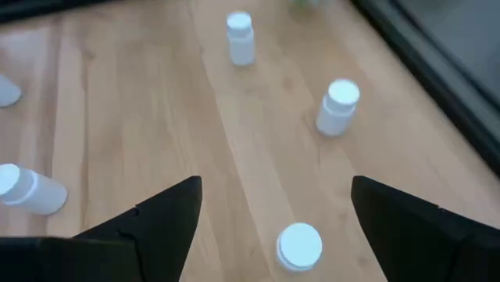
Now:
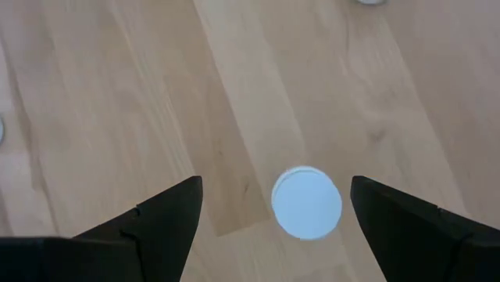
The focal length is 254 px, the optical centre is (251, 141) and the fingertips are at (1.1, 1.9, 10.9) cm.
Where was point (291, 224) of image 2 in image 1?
[293, 254]
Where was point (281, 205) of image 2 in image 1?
[288, 242]
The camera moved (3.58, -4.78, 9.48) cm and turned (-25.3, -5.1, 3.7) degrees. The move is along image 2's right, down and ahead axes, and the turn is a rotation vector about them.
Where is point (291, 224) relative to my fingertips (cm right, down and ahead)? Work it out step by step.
Same point in image 1: (293, 254)
Lens distortion: small
Without the rotation = (293, 254) rotated by (25.3, 5.1, -3.7) degrees = (316, 133)
Shift in y = 133 - 224 = -91 px
Pixels from centre = 133 - 141 = -8 px
Depth = (focal length * move down - pixels from centre * move ahead) / shift = (254 * (-4.78) - (-8) * 9.48) / (-91) = (-1214.12 - (-75.84)) / (-91) = -1138.28 / (-91) = 12.5 cm
Right of the camera = (x - centre x) * depth / focal length = (291 - 251) * 12.5 / 254 = 2.0 cm
Down from the camera = (y - centre y) * depth / focal length = (224 - 141) * 12.5 / 254 = 4.1 cm
From the fingertips = (right, down, depth) - fingertips = (2.0, 4.1, 12.5) - (1.1, 1.9, 10.9) = (0.9, 2.2, 1.6) cm
Between the fingers? no
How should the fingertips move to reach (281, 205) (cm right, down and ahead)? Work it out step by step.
Same point in image 1: (288, 242)
Lens distortion: small
Without the rotation = (288, 242) rotated by (25.3, 5.1, -3.7) degrees = (311, 122)
Shift in y = 122 - 205 = -83 px
Pixels from centre = 122 - 141 = -19 px
Depth = (focal length * move down - pixels from centre * move ahead) / shift = (254 * (-4.78) - (-19) * 9.48) / (-83) = (-1214.12 - (-180.12)) / (-83) = -1034 / (-83) = 12.5 cm
Right of the camera = (x - centre x) * depth / focal length = (281 - 251) * 12.5 / 254 = 1.5 cm
Down from the camera = (y - centre y) * depth / focal length = (205 - 141) * 12.5 / 254 = 3.1 cm
From the fingertips = (right, down, depth) - fingertips = (1.5, 3.1, 12.5) - (1.1, 1.9, 10.9) = (0.4, 1.2, 1.6) cm
Between the fingers? maybe
